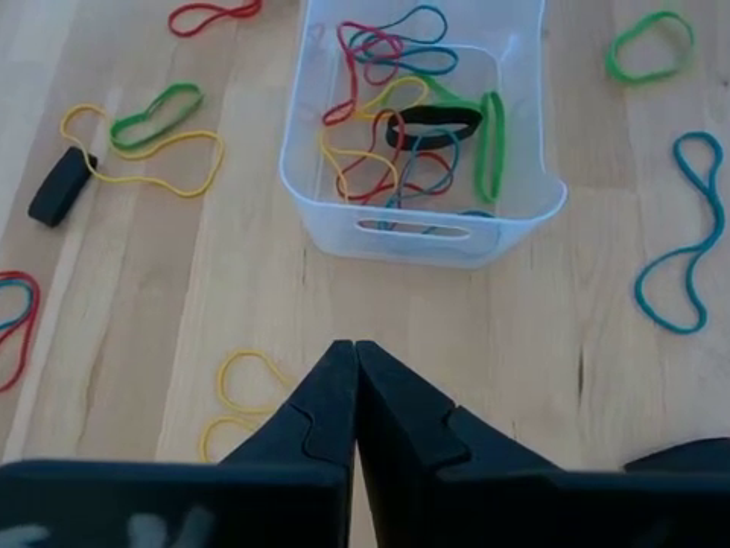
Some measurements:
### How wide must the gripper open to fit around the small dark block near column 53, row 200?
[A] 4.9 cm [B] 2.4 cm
B

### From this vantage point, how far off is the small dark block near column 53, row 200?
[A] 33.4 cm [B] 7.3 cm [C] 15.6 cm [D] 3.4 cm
A

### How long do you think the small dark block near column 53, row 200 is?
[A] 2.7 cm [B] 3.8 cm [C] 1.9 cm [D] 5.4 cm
D

